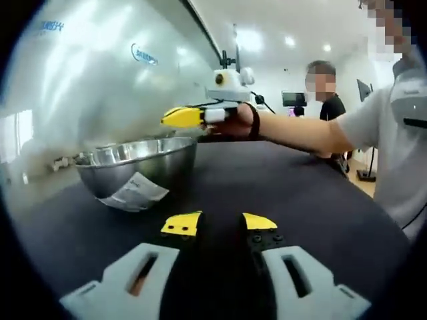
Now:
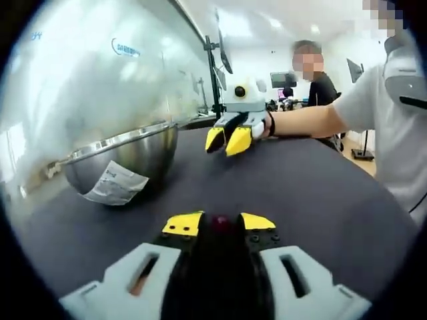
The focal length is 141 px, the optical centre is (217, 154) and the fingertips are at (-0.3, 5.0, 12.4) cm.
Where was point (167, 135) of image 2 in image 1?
[188, 152]
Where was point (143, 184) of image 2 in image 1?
[163, 195]
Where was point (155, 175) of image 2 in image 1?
[173, 188]
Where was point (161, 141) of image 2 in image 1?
[182, 158]
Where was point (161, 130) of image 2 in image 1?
[183, 148]
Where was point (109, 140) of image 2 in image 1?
[125, 146]
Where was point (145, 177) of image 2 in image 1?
[165, 188]
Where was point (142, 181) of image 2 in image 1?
[162, 193]
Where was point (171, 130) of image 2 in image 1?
[192, 147]
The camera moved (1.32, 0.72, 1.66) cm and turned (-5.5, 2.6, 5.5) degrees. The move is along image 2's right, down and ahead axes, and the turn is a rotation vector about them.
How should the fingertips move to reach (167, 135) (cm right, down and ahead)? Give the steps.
In image 1: (188, 152)
Lens distortion: too large to triangulate
Estimated depth: about 15.5 cm
Right of the camera: about -5.7 cm
Down from the camera: about -2.2 cm
From the fingertips = (right, down, depth) - fingertips = (-5.7, -2.2, 15.5) - (-0.3, 5.0, 12.4) = (-5.4, -7.2, 3.1) cm
Would the fingertips close on that exact spot? no
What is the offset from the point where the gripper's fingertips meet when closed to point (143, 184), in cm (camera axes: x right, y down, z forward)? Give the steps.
In image 1: (163, 195)
Lens distortion: too large to triangulate
Estimated depth: about 13.7 cm
Right of the camera: about -8.1 cm
Down from the camera: about 3.3 cm
From the fingertips = (right, down, depth) - fingertips = (-8.1, 3.3, 13.7) - (-0.3, 5.0, 12.4) = (-7.8, -1.7, 1.3) cm
Would the fingertips close on that exact spot? no
